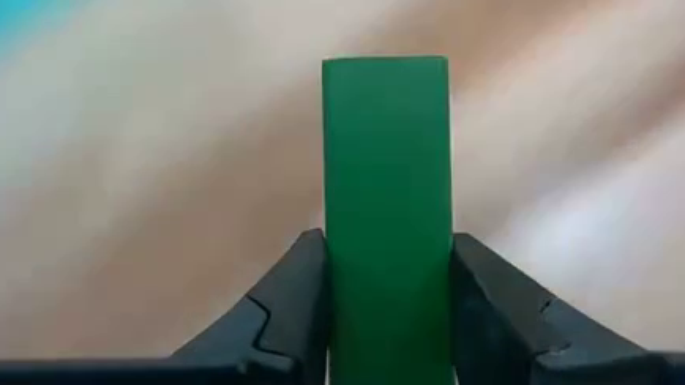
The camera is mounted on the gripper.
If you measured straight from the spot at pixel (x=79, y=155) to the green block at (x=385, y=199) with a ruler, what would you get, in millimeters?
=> That's roughly 129 mm.
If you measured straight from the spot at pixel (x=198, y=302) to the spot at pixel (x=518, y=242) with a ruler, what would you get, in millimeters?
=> That's roughly 103 mm.
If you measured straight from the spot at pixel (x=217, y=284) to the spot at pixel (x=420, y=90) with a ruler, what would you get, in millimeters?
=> That's roughly 100 mm.
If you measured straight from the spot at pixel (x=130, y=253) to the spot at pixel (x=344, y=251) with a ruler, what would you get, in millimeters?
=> That's roughly 101 mm.
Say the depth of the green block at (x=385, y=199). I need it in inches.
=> Around 3.8 in.
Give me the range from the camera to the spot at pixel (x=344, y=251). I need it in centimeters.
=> Close to 9.7 cm.
